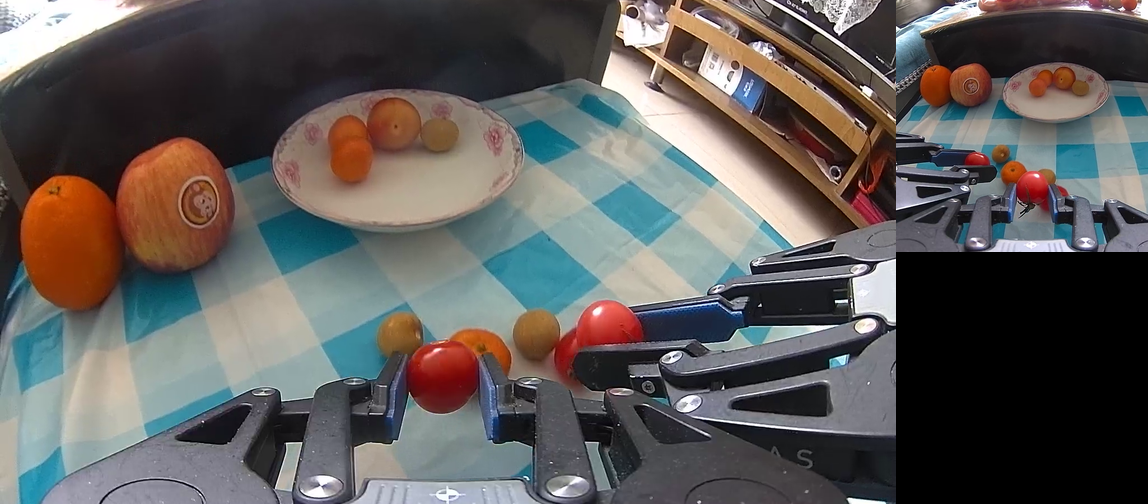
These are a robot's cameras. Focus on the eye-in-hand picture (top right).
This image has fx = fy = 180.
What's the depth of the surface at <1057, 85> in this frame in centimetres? 33.0 cm
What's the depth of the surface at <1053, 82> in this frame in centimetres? 34.0 cm
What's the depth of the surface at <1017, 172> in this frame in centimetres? 21.3 cm
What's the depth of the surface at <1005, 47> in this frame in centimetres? 37.2 cm
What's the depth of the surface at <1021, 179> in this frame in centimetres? 13.8 cm
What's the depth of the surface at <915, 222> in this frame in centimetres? 6.2 cm
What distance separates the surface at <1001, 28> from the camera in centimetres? 34.2 cm
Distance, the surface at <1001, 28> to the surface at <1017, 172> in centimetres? 28.8 cm
